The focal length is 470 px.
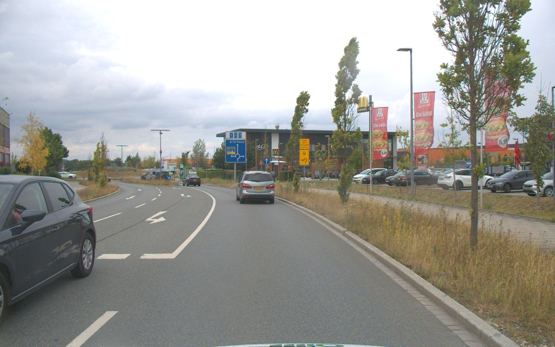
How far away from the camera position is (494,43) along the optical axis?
7.97m

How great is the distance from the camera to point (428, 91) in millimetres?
30070

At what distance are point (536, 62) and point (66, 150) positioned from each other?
260 feet

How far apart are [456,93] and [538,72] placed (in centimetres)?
128

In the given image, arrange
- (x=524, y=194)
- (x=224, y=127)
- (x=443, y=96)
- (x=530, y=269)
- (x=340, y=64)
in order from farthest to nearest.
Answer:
(x=224, y=127)
(x=524, y=194)
(x=340, y=64)
(x=443, y=96)
(x=530, y=269)

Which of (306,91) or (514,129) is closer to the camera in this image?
(514,129)

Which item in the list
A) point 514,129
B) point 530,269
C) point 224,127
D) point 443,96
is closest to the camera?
point 530,269

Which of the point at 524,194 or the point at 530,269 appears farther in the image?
the point at 524,194

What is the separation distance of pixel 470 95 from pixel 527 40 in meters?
1.18

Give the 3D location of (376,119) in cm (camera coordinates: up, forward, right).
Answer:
(393, 3771, 763)

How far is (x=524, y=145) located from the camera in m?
20.6

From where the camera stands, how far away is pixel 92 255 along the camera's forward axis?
691 centimetres

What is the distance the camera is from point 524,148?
20.9 meters

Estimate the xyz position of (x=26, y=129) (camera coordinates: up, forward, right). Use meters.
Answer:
(3.86, 45.66, -25.03)

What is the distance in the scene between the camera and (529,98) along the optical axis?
310 inches

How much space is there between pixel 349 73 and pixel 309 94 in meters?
10.8

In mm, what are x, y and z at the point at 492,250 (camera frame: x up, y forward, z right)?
(-1256, 7731, 3485)

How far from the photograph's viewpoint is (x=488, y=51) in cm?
828

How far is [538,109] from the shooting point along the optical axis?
19.4m

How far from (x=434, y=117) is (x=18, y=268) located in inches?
1126

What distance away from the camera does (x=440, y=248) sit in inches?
308

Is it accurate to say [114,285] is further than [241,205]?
No

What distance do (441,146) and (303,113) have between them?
8476mm
